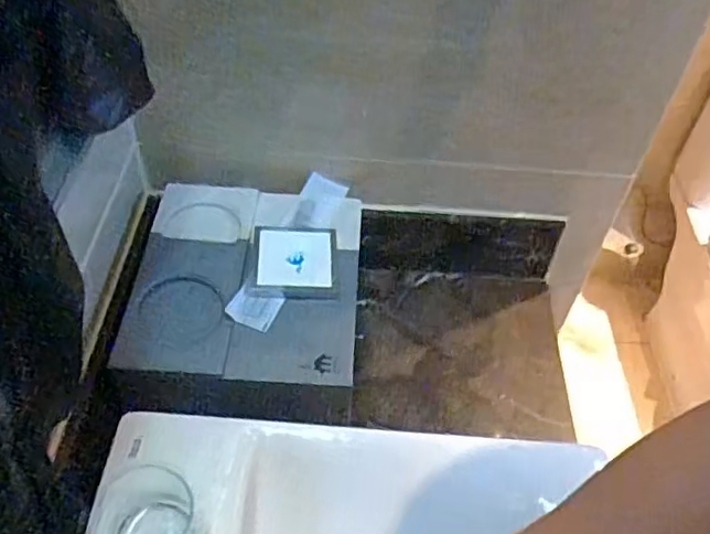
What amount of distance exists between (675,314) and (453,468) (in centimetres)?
140.1

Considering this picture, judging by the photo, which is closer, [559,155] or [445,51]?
[445,51]

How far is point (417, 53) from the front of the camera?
705 mm

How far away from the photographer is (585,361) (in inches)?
70.82

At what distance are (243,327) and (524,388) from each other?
370 millimetres

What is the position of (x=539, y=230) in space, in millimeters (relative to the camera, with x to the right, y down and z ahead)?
(240, -48, 868)

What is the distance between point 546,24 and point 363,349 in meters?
0.41

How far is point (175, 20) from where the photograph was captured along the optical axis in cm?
69.0

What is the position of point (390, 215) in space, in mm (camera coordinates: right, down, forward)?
(45, -65, 842)

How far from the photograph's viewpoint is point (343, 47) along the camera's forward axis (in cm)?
69.9

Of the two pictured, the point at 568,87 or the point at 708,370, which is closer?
the point at 568,87

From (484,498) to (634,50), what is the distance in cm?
48.6

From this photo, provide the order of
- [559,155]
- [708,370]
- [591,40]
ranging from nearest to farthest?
[591,40], [559,155], [708,370]

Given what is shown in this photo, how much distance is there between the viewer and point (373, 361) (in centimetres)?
79.6

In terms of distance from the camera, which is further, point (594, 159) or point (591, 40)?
point (594, 159)

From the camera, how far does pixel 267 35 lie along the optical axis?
69.2 cm

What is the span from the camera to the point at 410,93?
748 mm

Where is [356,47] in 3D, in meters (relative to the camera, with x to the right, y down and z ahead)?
(0.002, -0.228, 0.696)

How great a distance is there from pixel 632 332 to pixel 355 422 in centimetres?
131.1

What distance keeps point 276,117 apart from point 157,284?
24.3cm

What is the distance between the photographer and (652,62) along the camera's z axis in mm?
733

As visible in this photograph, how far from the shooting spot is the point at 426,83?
737 mm

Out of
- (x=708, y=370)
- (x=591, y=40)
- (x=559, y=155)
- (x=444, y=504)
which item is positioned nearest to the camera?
(x=444, y=504)
